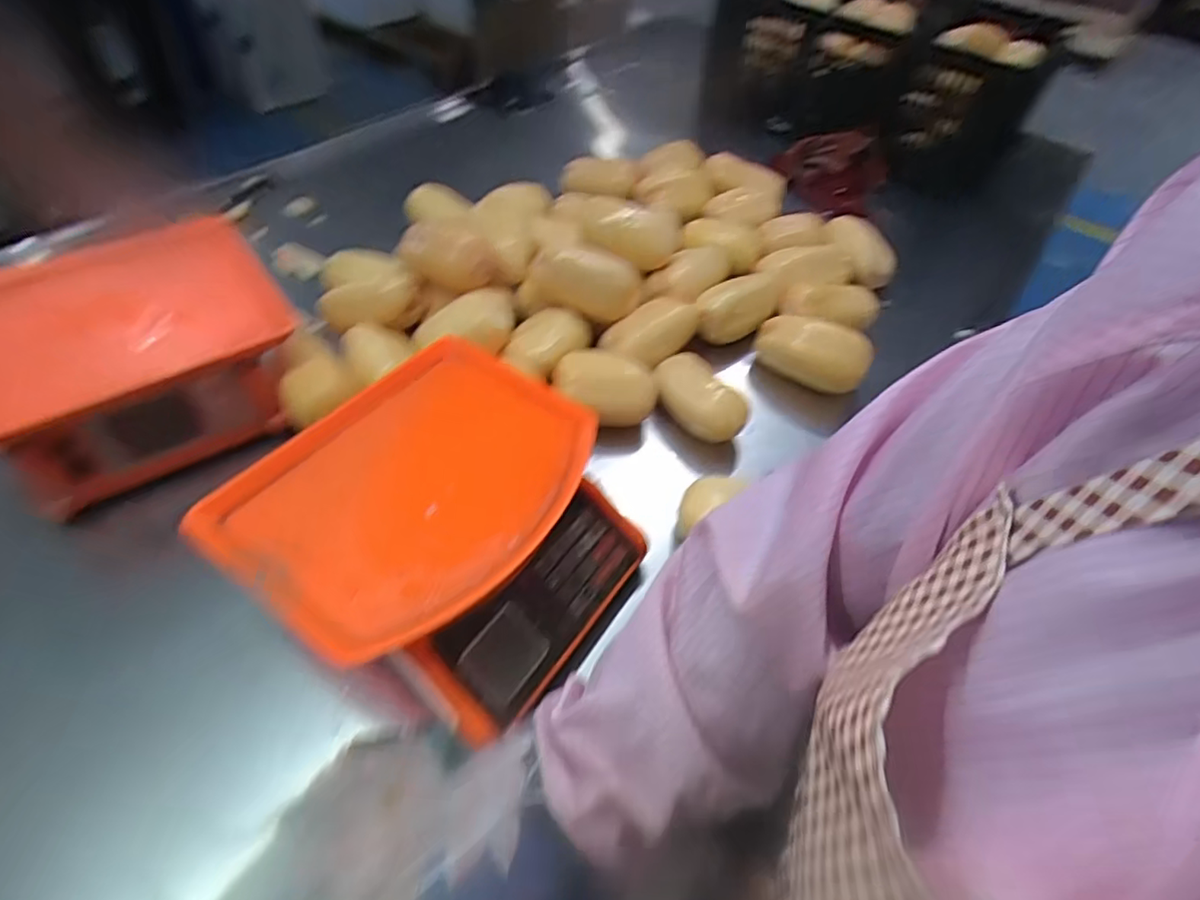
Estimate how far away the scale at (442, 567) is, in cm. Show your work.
Opposite edges: (287, 441), (560, 682)
Actual span ≈ 31.9 cm
Apparent span = √((560 − 287)² + (682 − 441)²) = 364 px
Focal length ≈ 600 px
Distance from the camera = focal length × actual span / apparent span = 600 × 31.9 / 364 = 52.6 cm
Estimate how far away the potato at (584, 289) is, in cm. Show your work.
Opposite edges: (535, 260), (640, 302)
Actual span ≈ 14.2 cm
Apparent span = √((640 − 535)² + (302 − 260)²) = 113 px
Distance from the camera = focal length × actual span / apparent span = 600 × 14.2 / 113 = 75.4 cm
